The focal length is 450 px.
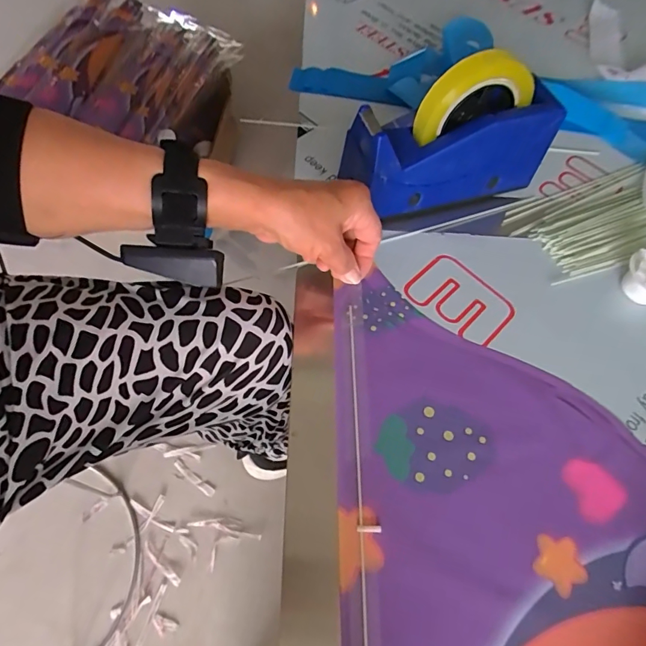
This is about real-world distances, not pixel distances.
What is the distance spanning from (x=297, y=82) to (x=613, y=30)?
511mm

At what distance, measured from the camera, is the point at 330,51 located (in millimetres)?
693

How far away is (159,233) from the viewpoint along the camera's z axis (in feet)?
1.064

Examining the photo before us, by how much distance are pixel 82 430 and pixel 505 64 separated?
450 mm

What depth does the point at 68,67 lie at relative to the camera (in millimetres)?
768

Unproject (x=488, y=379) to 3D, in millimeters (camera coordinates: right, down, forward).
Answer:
(143, 49, 388)

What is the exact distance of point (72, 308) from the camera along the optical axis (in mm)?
328

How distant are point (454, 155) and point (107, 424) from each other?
0.375m

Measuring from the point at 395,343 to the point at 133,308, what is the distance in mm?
218

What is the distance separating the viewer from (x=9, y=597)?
66.3cm

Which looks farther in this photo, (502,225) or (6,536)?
(6,536)

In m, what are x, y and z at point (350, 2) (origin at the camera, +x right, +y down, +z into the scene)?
(0.042, -0.488, 0.683)

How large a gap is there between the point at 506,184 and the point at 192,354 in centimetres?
36.6

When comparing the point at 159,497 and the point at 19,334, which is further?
the point at 159,497

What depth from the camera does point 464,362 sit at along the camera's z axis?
1.294 feet

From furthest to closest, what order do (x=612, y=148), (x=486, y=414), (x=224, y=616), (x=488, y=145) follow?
(x=224, y=616), (x=612, y=148), (x=488, y=145), (x=486, y=414)

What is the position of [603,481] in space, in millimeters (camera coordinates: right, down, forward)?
(218, 123, 350)

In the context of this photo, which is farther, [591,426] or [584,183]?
[584,183]

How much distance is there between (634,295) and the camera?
1.419ft

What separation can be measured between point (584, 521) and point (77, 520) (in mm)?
716

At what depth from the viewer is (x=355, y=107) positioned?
0.551 metres

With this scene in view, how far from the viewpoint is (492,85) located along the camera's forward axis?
398 mm

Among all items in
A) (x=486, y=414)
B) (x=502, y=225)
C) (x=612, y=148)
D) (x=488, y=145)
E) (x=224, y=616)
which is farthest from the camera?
(x=224, y=616)
